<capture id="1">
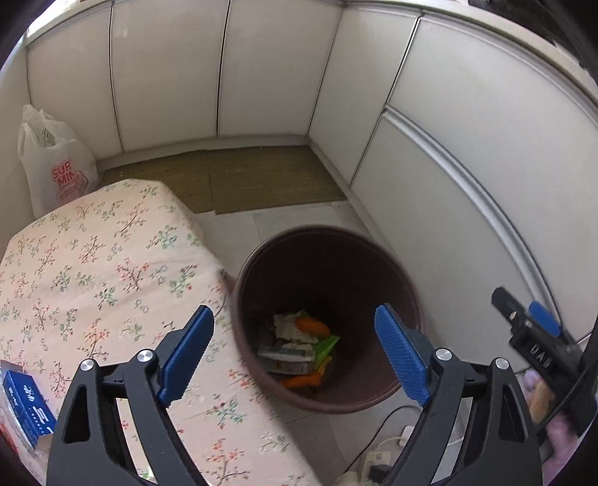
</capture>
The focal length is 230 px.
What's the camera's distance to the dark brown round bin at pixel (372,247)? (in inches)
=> 13.8 in.
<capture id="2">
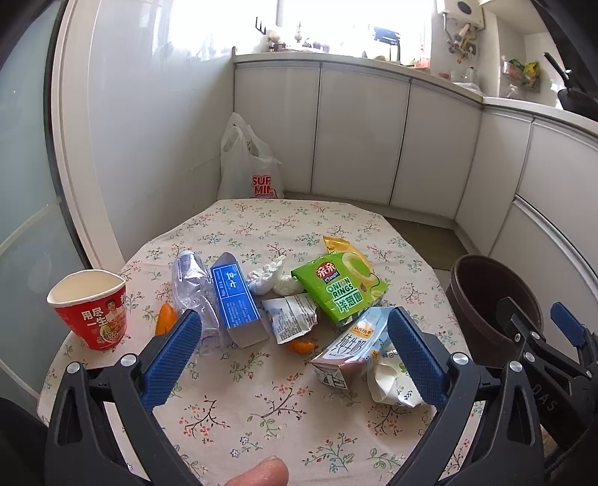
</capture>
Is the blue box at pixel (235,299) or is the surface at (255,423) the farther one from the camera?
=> The blue box at pixel (235,299).
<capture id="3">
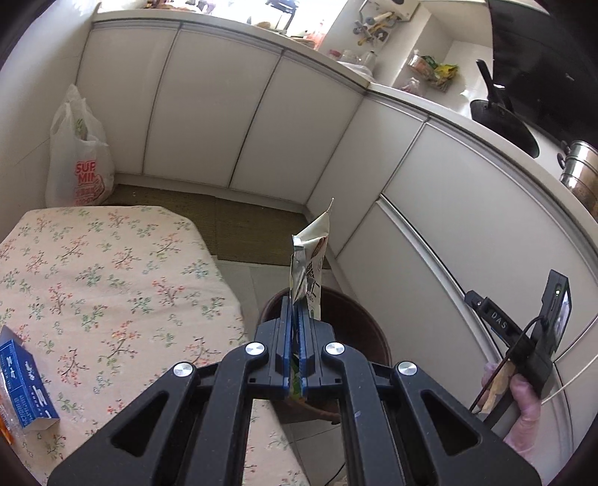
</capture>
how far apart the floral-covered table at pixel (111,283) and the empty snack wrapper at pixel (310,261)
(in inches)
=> 14.0 in.
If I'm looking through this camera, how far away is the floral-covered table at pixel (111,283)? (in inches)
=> 11.2 in.
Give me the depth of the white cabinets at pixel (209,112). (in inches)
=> 28.7 in.
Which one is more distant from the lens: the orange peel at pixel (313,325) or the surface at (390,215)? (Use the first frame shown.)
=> The surface at (390,215).
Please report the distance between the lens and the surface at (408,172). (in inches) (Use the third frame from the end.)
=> 20.5 in.
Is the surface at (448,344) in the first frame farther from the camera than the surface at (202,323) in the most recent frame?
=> Yep.
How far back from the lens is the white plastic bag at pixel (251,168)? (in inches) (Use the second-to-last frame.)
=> 35.7 in.
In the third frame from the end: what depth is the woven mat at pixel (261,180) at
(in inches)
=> 33.2 in.
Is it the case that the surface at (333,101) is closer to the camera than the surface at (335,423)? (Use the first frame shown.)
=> Nope.
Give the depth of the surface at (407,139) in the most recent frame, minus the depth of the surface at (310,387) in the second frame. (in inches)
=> 16.3 in.
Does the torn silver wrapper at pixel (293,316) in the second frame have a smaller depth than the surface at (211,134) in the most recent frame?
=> Yep.
